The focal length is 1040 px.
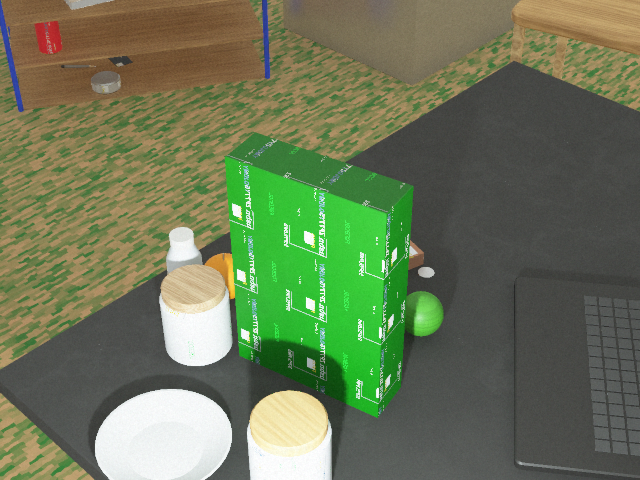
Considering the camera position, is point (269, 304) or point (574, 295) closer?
point (269, 304)

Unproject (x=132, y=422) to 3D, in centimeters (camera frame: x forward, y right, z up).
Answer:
(119.4, -21.6, -21.0)

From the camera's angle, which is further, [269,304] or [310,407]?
[269,304]

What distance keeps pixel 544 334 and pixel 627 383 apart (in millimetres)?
120

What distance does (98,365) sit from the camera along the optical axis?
1281 mm

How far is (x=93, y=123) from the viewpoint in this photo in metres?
2.936

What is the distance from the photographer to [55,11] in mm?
2889

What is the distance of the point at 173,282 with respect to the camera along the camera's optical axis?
1.247m

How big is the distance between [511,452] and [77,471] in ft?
3.485

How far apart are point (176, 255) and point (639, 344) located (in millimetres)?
586

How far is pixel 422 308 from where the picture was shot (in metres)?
1.283

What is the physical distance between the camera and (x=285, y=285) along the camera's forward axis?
3.837 feet

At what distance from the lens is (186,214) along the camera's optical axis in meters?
2.598

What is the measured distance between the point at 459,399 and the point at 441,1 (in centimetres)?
199.0

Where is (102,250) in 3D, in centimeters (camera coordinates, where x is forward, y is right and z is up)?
(248.7, -52.2, -2.5)

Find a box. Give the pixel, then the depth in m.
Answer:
(319, 269), 1.124 m

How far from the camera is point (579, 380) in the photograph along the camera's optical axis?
124.1 cm

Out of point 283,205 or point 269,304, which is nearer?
point 283,205

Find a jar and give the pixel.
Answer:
(289,438)
